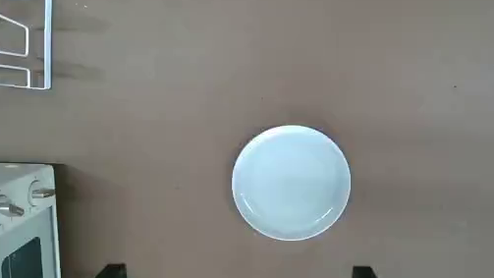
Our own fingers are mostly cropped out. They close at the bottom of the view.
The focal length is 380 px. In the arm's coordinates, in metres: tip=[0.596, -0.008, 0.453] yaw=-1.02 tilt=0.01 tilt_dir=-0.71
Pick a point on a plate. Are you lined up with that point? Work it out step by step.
Plate: at (292, 171)
Spot straight below the gripper: (259, 145)
Offset right in the image: about 0.051 m
Offset up in the image: about -0.042 m
Image right, in the arm's axes = (cos(yaw), sin(yaw)) = (cos(-1.02), sin(-1.02)) = (0.523, -0.852)
Image up, in the arm's axes = (-sin(yaw), cos(yaw)) = (0.852, 0.523)
Move = offset right * image right + offset up * image up = 0.051 * (0.523, -0.852) + (-0.042) * (0.852, 0.523) = (-0.009, -0.065) m
New position = tip + move = (0.596, -0.008) + (-0.009, -0.065) = (0.587, -0.073) m
Length of the move = sqrt((-0.009)^2 + (-0.065)^2) = 0.066 m
Lined up (within 0.02 m)? 0.066 >= 0.02, so no
